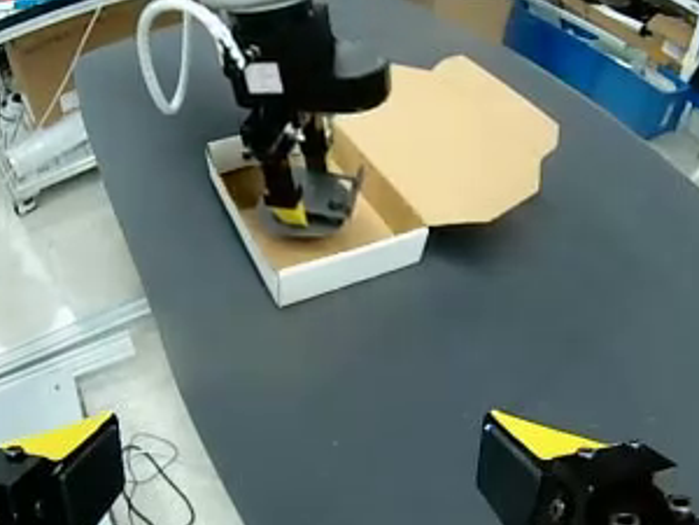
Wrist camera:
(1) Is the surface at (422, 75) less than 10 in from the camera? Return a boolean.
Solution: false
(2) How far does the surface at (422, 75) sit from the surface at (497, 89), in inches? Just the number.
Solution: 3.8
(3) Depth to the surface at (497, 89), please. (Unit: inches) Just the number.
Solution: 19.4
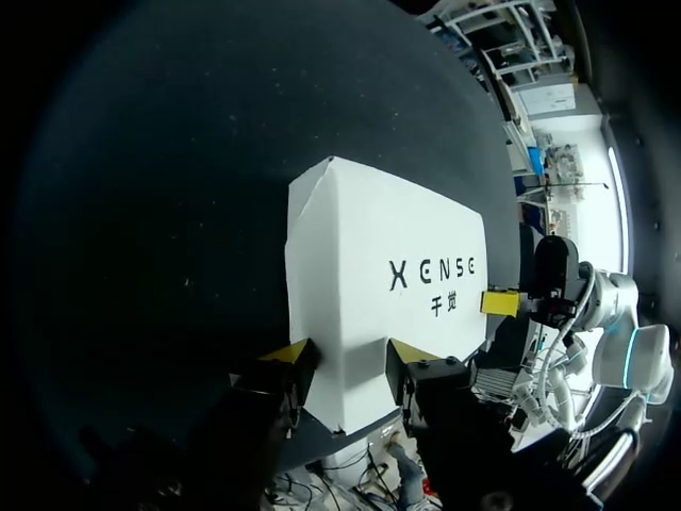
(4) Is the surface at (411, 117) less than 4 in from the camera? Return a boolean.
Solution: false
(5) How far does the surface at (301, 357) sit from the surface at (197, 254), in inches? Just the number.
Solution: 2.9
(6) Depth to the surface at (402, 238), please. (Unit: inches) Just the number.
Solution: 4.9
